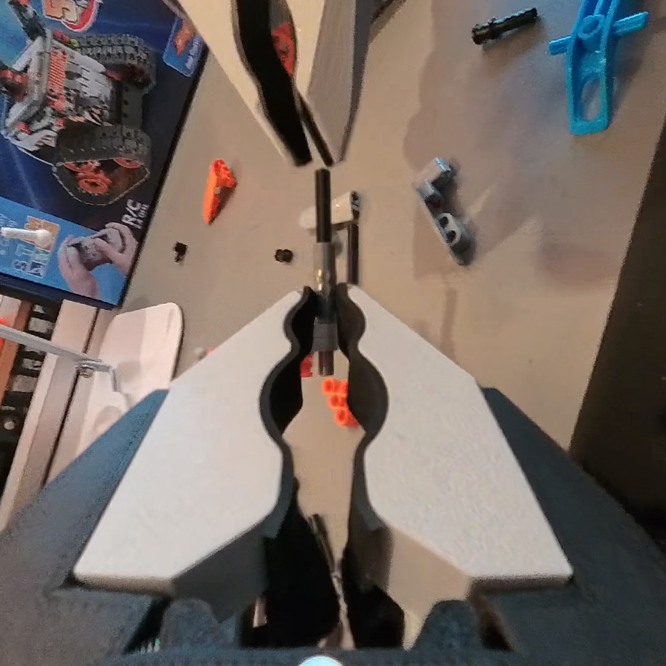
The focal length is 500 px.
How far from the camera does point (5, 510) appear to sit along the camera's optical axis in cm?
61.0

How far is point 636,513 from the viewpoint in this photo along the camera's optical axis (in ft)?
0.355

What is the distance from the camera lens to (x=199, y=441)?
82mm

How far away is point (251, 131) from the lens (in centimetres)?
35.1

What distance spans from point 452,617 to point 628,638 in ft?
0.065

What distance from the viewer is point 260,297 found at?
28.7cm

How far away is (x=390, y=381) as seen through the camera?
3.79 inches

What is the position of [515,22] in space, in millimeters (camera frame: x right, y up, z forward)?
(68, 115, 191)

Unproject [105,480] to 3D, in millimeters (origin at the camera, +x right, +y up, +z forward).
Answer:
(-35, -23, 75)

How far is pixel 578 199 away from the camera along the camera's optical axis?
0.159 meters

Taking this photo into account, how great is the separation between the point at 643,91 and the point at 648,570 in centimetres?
14.6

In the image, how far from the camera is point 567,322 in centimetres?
15.2

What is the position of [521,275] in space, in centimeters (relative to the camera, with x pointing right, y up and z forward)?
(6.2, 1.8, 16.7)

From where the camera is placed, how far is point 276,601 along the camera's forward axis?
0.187 m
